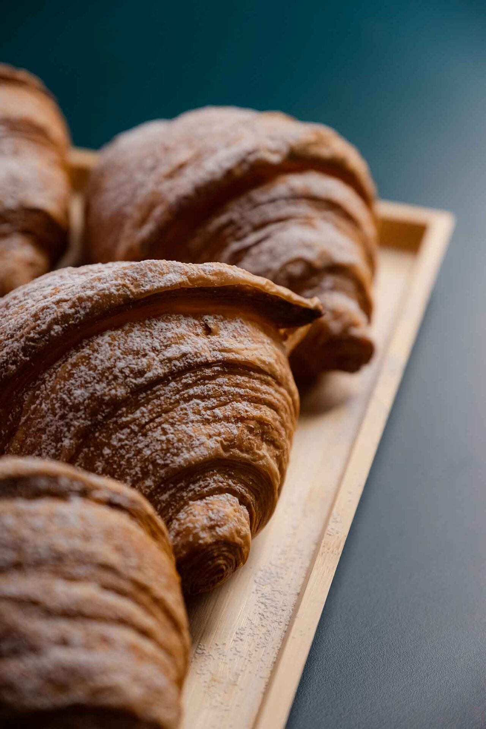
i need the depth for the croissant at pixel (249, 213)
Report lengths in cm. Return JSON.
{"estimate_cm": 43.4}
